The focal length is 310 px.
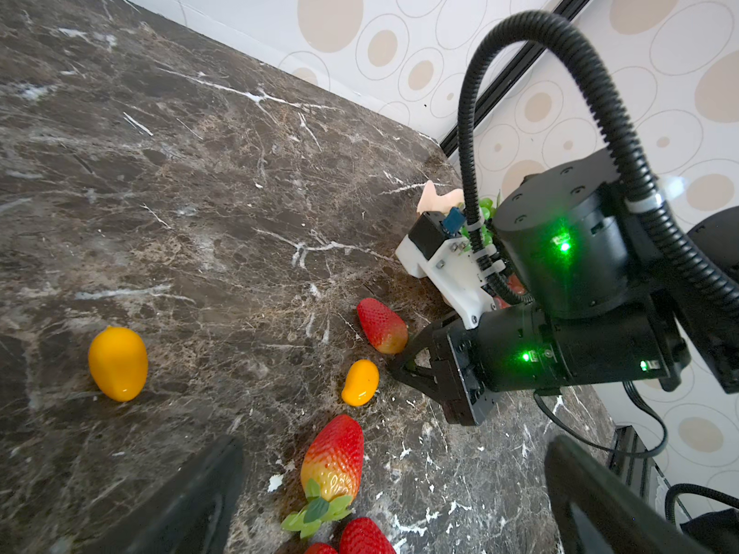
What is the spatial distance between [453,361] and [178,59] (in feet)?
1.37

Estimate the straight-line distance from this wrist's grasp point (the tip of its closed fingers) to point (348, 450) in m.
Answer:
0.13

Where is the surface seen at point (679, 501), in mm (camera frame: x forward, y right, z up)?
(534, 581, -392)

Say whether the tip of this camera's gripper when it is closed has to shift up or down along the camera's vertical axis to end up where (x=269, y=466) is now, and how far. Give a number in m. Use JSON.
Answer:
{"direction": "down", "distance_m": 0.065}

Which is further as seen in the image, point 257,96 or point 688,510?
point 688,510

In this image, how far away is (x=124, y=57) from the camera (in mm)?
320

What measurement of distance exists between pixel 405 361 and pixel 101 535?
0.691ft

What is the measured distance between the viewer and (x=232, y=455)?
0.09m

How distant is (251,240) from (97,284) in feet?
0.36

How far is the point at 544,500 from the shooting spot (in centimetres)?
33.5

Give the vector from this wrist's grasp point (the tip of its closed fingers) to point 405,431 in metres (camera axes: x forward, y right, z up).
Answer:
(0.185, 0.026, -0.080)

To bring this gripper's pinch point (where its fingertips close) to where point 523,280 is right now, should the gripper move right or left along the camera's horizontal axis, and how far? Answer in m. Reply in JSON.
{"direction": "right", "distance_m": 0.078}

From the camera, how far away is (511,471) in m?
0.33

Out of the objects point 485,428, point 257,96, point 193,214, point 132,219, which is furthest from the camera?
point 257,96

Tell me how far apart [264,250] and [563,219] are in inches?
9.64

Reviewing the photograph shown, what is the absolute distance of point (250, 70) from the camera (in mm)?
437

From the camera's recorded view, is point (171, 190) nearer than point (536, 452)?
Yes

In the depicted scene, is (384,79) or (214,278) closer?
(214,278)

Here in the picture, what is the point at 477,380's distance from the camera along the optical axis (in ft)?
0.71

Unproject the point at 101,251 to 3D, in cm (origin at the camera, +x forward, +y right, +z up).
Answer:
(21.9, -17.5, 1.5)

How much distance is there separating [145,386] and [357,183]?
33.8cm

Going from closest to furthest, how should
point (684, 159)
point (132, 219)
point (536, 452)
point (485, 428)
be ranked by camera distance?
point (132, 219) < point (485, 428) < point (536, 452) < point (684, 159)

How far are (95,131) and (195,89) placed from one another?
5.05 inches

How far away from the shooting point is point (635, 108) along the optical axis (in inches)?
21.67

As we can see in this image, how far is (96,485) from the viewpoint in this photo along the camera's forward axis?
0.536 feet

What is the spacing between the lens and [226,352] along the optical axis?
0.755ft

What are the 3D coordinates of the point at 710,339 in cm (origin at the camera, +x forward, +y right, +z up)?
(13.0, 15.7, -2.7)
